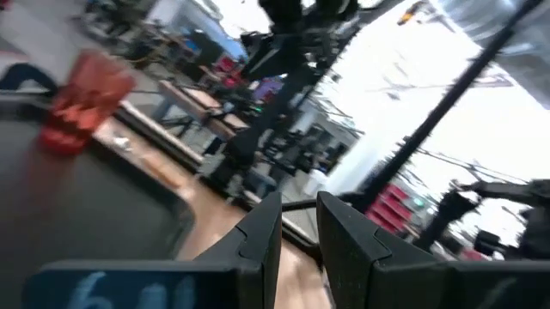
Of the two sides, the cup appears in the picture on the left.
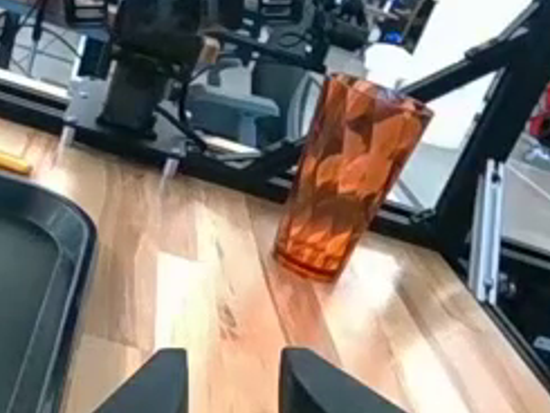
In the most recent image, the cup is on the right.
